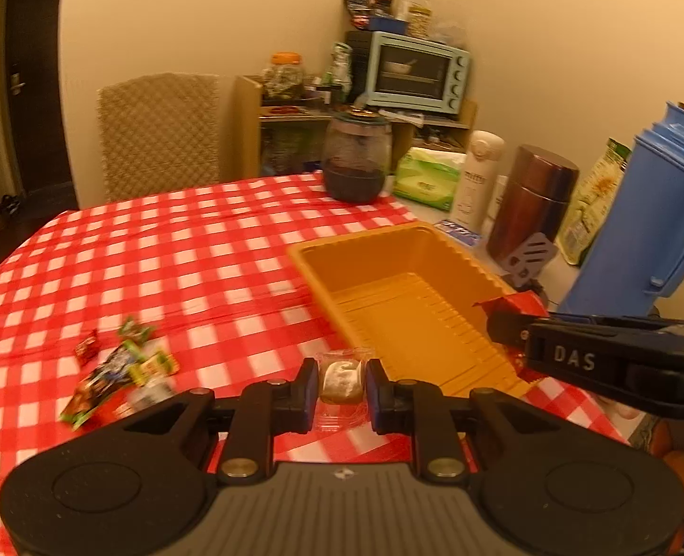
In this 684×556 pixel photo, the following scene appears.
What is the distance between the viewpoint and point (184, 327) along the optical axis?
1.183 feet

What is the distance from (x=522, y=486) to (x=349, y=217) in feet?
1.866

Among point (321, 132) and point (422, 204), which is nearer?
point (422, 204)

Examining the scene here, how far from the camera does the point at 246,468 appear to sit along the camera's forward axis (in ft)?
0.196

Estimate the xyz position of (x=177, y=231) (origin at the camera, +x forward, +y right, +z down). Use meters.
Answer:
(0.505, -0.256, -0.073)

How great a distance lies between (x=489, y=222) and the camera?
64.7 cm

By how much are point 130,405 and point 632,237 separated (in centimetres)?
55.9

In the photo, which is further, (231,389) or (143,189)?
(143,189)

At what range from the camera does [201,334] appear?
356 mm

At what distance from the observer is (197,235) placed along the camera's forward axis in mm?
502

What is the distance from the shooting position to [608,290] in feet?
1.168

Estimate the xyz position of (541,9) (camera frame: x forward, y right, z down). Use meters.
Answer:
(0.788, 0.676, -0.914)

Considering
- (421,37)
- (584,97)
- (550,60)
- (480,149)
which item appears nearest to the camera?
(480,149)

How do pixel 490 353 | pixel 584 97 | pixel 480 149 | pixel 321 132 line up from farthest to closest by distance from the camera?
pixel 321 132, pixel 584 97, pixel 480 149, pixel 490 353

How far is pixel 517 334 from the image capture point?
0.563ft

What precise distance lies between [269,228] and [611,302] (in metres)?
0.506

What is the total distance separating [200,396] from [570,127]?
4.009ft

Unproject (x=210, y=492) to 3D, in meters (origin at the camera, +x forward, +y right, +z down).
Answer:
(0.052, -0.024, 0.039)

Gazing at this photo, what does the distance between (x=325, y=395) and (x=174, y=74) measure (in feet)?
3.918

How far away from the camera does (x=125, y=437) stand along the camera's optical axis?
62 mm

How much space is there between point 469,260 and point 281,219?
12.04 inches

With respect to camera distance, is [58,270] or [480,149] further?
[480,149]

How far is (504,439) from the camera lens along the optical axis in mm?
66
